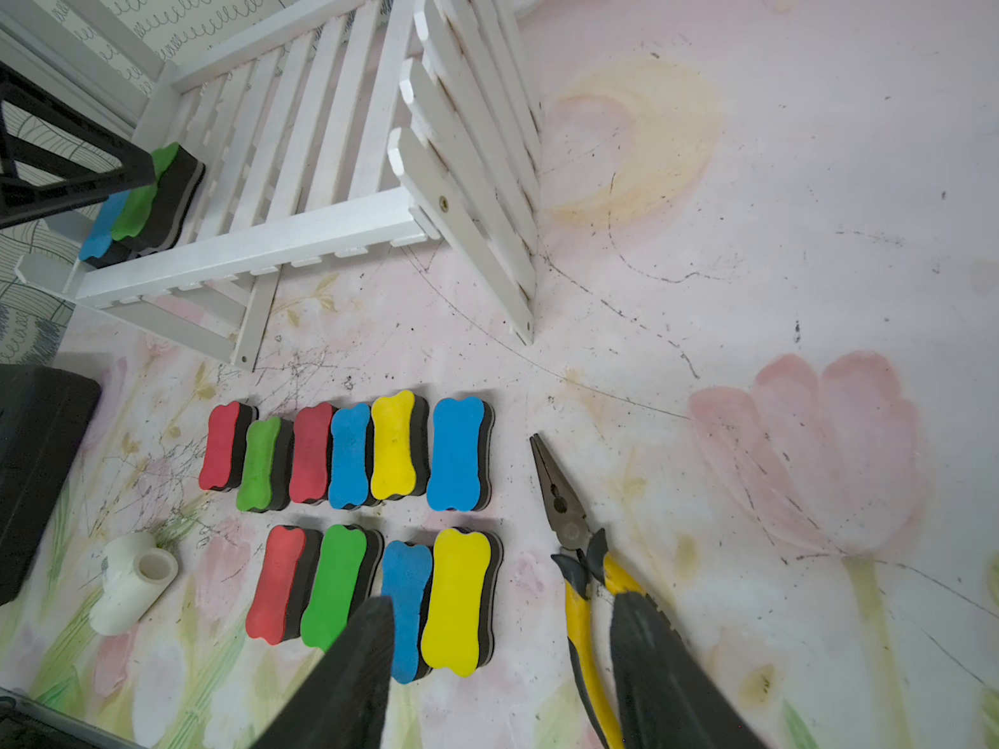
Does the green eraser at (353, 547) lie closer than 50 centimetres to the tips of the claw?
Yes

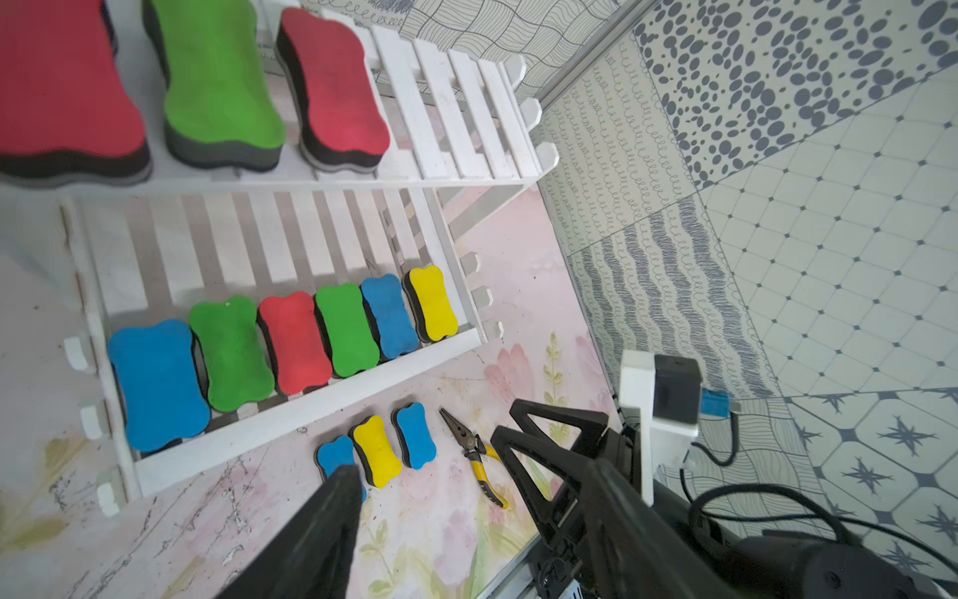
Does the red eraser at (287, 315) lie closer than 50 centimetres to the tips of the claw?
Yes

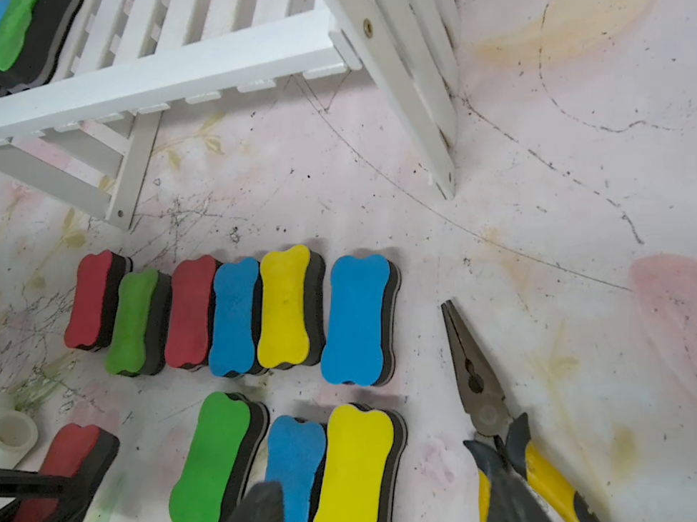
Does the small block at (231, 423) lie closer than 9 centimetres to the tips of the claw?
No

